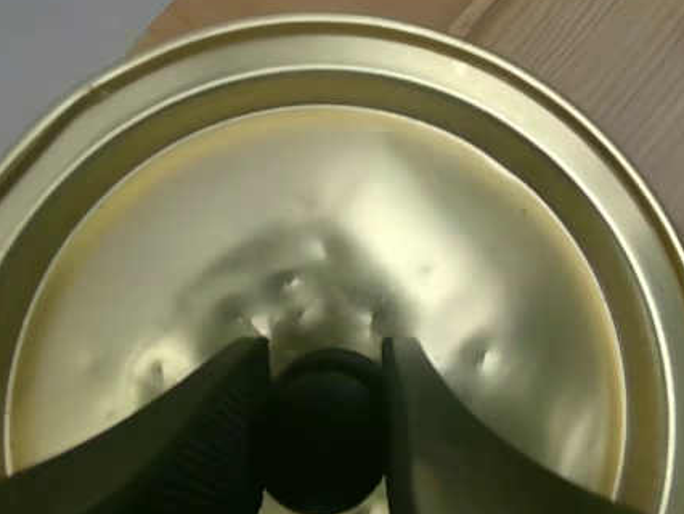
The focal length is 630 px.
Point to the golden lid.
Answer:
[304, 307]

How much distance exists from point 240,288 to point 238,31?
0.06m

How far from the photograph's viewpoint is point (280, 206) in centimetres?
14.5

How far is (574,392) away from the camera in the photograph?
0.458ft

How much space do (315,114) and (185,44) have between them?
33mm

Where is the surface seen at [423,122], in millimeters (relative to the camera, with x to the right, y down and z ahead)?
(19, -32, 145)

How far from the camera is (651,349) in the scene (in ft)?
0.43

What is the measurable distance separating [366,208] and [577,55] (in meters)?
0.20

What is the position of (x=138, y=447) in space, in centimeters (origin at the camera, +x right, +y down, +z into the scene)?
(-2.5, 2.3, 8.0)

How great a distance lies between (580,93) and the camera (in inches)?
11.34

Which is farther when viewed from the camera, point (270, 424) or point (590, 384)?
point (590, 384)

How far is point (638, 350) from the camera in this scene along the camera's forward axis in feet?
0.44

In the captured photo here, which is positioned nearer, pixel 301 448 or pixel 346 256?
pixel 301 448

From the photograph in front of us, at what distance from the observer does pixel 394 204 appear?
0.475 feet

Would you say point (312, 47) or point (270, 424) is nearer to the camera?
point (270, 424)

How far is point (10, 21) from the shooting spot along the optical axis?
1.224 ft

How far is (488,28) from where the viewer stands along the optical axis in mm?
302
